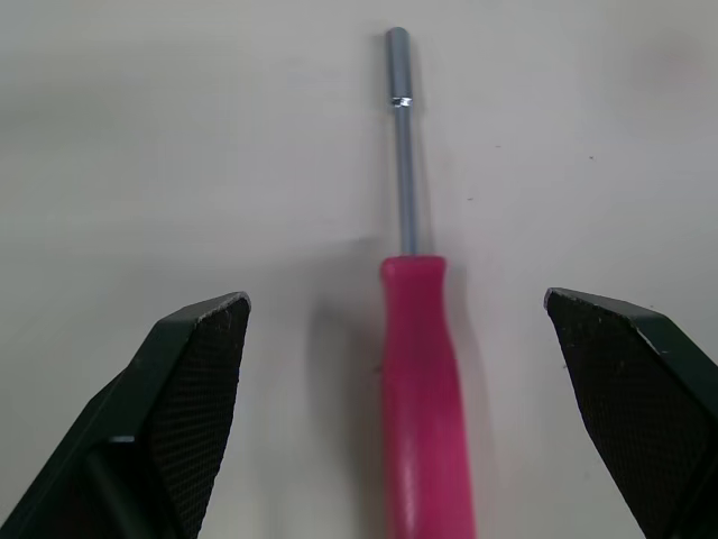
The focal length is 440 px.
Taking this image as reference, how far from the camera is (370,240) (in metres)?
0.134

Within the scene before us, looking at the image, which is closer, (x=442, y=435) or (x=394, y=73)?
(x=442, y=435)

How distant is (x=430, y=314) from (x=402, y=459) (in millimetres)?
37

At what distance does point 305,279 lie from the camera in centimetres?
13.0

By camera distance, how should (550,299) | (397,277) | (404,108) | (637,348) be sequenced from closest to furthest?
(637,348), (550,299), (397,277), (404,108)

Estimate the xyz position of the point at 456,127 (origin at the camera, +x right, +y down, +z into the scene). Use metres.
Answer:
(0.032, -0.047, 0.147)

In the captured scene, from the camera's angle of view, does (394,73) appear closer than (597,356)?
No

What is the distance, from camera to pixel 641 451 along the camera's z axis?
0.069 metres

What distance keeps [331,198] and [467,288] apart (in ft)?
0.163

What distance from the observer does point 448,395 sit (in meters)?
0.112

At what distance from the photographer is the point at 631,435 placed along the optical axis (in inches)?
2.79

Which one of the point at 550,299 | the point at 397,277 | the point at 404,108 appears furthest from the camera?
the point at 404,108

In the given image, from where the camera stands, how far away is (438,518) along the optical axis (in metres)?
0.103

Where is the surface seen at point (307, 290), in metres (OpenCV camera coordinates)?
(-0.015, 0.006, 0.129)

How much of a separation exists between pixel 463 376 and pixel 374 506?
4.1 cm

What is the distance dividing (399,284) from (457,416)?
0.121 ft

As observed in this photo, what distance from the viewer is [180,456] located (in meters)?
0.064

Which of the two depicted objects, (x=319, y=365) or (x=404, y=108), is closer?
(x=319, y=365)

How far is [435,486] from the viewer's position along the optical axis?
0.344ft

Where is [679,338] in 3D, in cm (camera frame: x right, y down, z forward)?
(5.0, 1.1, 6.7)

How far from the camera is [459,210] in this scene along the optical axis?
137 millimetres

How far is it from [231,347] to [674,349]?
0.077 meters

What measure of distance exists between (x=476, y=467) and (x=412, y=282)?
0.166 feet
